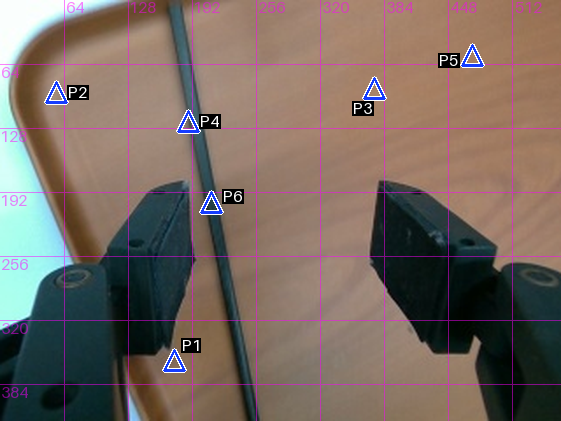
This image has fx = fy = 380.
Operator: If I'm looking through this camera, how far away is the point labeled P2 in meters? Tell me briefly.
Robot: Around 0.148 meters.
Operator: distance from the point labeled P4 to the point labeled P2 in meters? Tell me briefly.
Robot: Estimated: 0.053 meters.
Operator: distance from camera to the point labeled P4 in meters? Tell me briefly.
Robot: Roughly 0.161 meters from the viewpoint.
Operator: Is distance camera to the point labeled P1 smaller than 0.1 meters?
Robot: No
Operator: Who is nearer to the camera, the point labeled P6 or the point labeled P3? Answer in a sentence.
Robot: The point labeled P6 is closest.
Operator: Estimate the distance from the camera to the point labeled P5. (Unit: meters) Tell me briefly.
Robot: 0.202 meters, roughly.
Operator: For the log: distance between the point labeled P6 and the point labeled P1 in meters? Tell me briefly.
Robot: About 0.066 meters, straight-line.
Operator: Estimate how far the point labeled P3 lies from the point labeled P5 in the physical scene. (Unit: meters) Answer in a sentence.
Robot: It comes to 0.061 meters.
